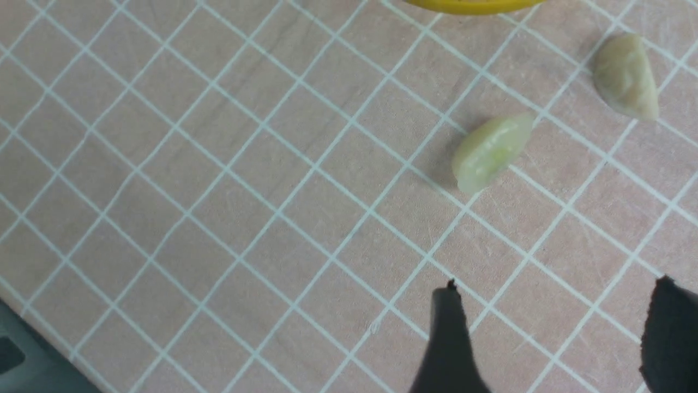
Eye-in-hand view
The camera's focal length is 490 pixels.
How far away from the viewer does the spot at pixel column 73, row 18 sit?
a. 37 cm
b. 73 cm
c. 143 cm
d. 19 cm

a

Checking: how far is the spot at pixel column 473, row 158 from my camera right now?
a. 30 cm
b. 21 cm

a

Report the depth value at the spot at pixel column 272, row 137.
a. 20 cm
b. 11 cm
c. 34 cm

c

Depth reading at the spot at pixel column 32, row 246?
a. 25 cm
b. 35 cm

b

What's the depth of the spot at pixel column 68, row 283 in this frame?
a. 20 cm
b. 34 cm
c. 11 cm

b

